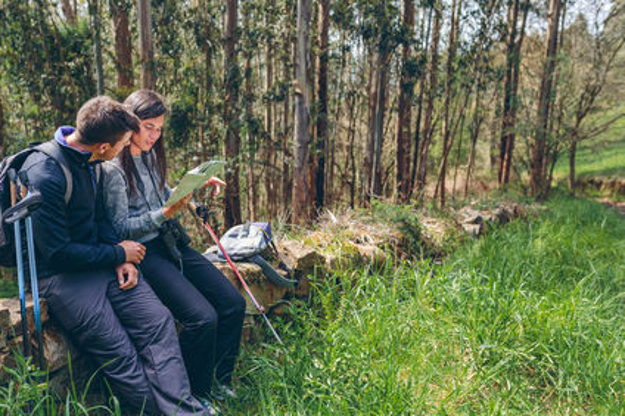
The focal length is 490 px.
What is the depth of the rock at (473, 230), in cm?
573.2
